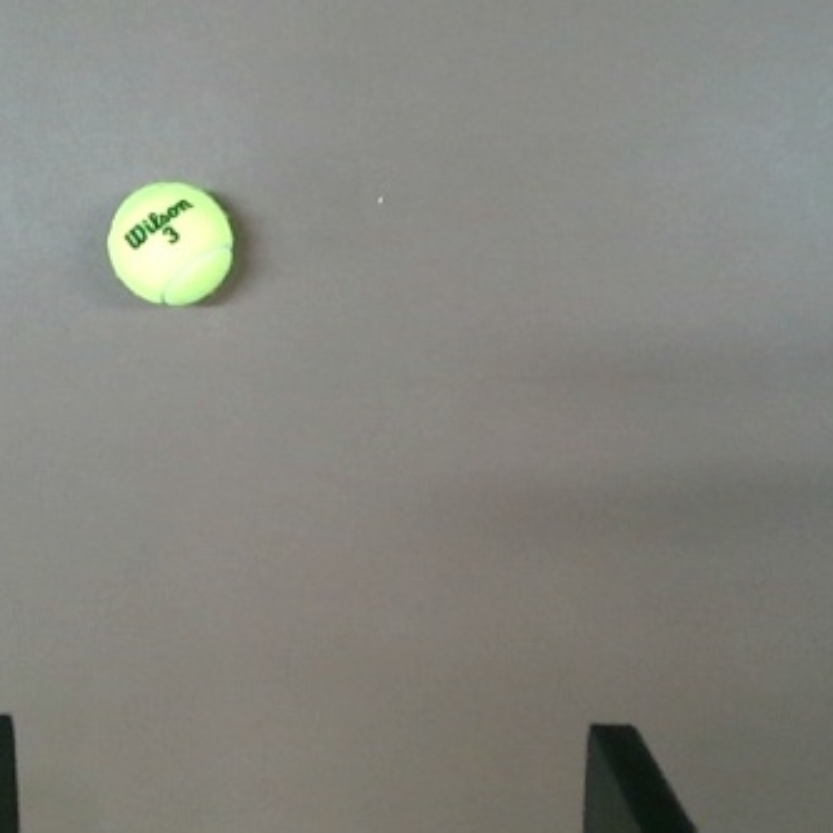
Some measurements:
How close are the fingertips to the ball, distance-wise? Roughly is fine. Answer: 40 cm.
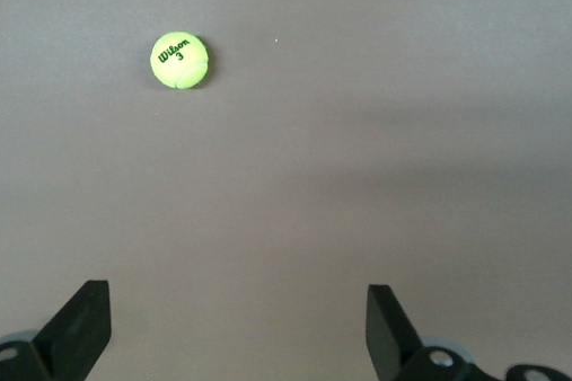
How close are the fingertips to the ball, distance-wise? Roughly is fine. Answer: 39 cm.
